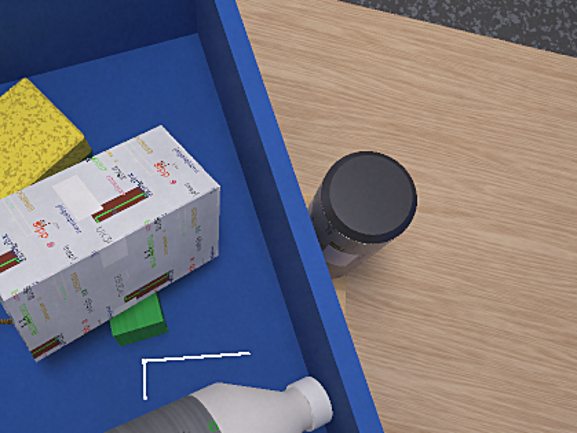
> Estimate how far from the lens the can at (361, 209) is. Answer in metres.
0.327 m.
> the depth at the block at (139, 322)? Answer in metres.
0.398 m.
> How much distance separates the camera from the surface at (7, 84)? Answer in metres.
0.462 m.
